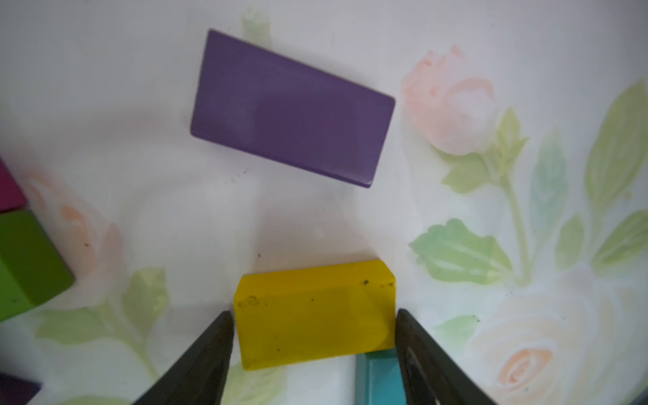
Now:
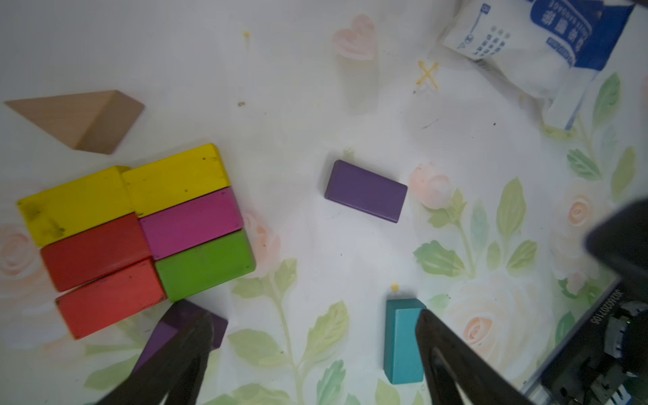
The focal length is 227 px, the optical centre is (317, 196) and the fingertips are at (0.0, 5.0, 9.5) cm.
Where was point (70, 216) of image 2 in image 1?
out of view
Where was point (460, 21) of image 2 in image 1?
out of view
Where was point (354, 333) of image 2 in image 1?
[298, 388]
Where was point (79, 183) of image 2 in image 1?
out of view
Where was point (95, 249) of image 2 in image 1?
out of view
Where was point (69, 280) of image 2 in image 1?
out of view
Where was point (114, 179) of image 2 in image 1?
out of view
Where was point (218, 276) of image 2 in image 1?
out of view
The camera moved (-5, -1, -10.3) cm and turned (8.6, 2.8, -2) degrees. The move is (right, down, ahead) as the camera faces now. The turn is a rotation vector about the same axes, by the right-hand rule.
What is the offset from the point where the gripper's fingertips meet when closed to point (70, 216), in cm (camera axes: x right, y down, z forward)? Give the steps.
In image 1: out of view, so can't triangulate
Depth ≈ 14.6 cm
Right of the camera = (x − centre x) × depth / focal length = (70 − 317) × 14.6 / 227 = -15.9 cm
Down from the camera = (y − centre y) × depth / focal length = (216 − 196) × 14.6 / 227 = 1.3 cm
Offset = (right, down, depth) − fingertips = (-15.9, 1.3, 14.6) − (0.0, 5.0, 9.5) = (-15.9, -3.7, 5.1) cm
Would closing now pinch that exact spot? no
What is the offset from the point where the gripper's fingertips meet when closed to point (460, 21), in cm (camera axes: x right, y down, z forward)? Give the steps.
In image 1: out of view, so can't triangulate
Depth ≈ 17.8 cm
Right of the camera ≈ 11.3 cm
Down from the camera ≈ -12.9 cm
Offset = (right, down, depth) − fingertips = (11.3, -12.9, 17.8) − (0.0, 5.0, 9.5) = (11.3, -17.9, 8.3) cm
Would closing now pinch that exact spot? no
